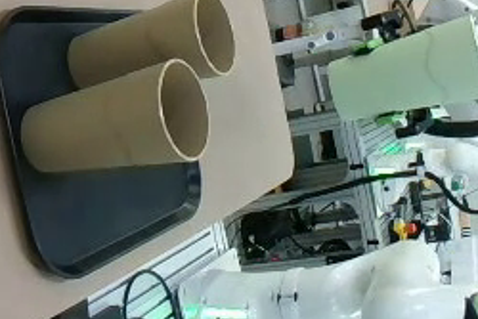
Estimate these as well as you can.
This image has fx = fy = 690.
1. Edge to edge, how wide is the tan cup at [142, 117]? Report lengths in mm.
I'd say 73 mm.
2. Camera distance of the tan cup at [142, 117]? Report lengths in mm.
549 mm from the camera.
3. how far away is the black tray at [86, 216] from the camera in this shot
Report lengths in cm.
Somewhere near 68.1 cm.
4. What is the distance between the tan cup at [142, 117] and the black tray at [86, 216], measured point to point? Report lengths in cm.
They're about 18.1 cm apart.
